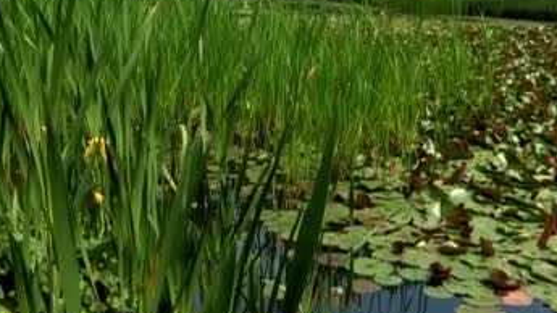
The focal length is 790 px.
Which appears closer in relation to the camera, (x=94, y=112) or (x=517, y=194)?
(x=94, y=112)

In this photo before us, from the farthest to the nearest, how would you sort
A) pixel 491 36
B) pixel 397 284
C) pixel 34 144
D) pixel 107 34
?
1. pixel 491 36
2. pixel 397 284
3. pixel 107 34
4. pixel 34 144

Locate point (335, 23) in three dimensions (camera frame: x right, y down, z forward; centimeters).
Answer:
(26, -62, 377)

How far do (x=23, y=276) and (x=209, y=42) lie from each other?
5.75ft

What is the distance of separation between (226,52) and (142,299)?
1.60 meters

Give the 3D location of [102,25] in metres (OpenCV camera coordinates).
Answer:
(-0.31, -0.23, 1.40)

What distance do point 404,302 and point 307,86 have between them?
3.08ft

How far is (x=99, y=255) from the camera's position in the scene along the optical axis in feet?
4.14

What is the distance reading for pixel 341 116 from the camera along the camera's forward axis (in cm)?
264

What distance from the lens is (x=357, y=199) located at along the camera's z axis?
2603 mm

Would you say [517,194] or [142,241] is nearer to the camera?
[142,241]

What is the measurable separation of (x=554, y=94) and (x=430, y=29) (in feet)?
2.95

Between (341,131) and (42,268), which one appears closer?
(42,268)

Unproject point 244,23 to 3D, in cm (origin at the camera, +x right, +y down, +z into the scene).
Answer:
(-15, -58, 351)

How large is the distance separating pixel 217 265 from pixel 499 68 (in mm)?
4995

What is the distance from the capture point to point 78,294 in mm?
747

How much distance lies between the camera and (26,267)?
2.82 feet

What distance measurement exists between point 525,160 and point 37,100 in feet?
8.30

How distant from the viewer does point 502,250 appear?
225 centimetres

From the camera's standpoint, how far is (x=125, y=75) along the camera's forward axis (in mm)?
1042

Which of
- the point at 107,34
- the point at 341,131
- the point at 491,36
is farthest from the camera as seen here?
the point at 491,36

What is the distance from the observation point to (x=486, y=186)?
9.38ft

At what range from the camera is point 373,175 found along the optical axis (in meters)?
2.99
